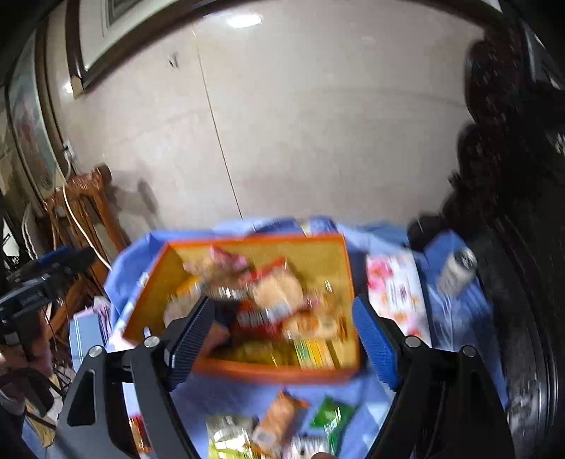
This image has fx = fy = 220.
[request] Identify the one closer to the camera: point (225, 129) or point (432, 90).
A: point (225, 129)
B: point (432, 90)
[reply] B
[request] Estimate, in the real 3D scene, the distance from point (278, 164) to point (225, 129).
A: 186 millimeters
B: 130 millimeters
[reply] B
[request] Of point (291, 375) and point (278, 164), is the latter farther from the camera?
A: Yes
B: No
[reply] A
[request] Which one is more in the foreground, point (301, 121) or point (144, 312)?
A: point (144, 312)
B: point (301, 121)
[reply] A
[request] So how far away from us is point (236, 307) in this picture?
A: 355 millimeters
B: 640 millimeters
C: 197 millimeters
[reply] A
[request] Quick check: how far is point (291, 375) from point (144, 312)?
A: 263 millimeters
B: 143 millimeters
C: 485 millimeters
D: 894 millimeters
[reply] A
